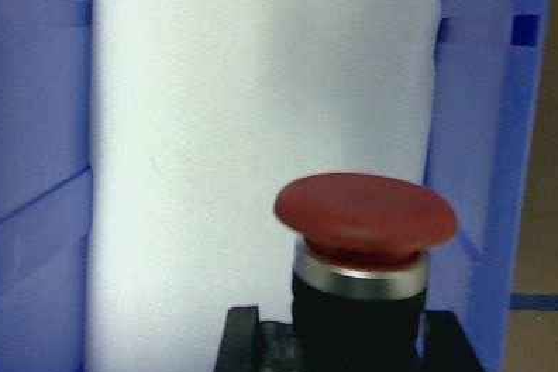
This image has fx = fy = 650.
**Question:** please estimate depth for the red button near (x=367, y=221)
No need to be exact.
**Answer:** I'd estimate 6 in.

